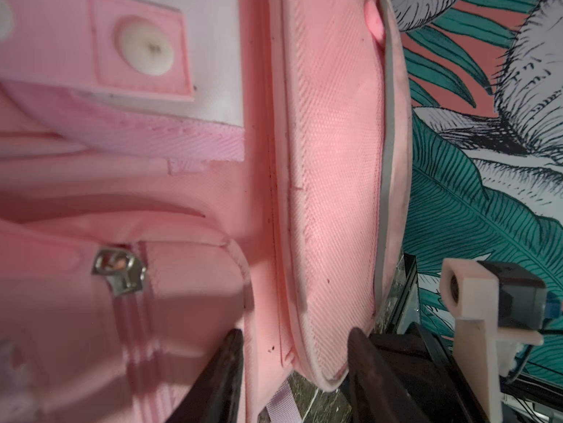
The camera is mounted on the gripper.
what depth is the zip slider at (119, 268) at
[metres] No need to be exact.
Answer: About 0.07 m.
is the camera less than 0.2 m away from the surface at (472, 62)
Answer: No.
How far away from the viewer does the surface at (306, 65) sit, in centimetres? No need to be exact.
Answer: The camera is 9 cm from the surface at (306, 65).
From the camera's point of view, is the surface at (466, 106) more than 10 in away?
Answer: Yes.
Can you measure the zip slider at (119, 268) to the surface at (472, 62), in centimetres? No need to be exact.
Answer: Roughly 59 cm in a straight line.
